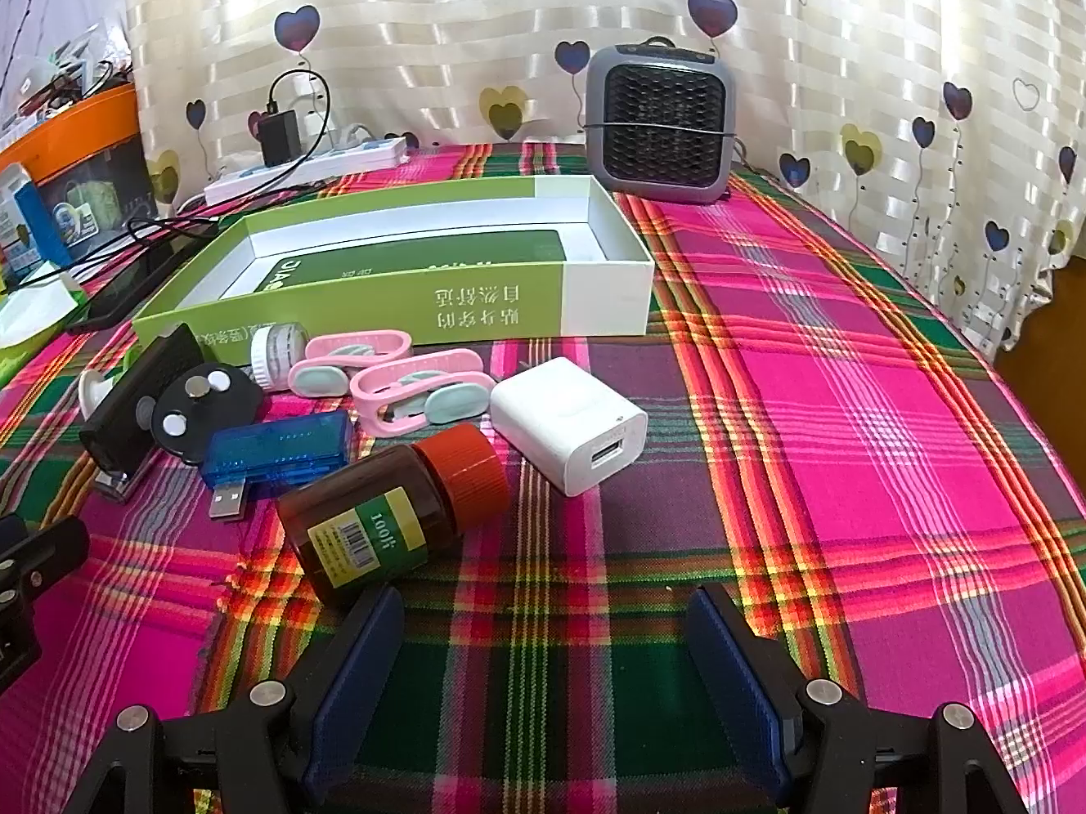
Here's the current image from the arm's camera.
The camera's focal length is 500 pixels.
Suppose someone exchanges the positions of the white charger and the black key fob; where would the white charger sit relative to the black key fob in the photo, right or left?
Left.

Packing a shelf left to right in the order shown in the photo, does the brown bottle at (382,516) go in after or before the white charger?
Before.

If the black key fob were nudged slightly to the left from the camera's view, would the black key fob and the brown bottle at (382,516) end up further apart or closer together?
Further apart.

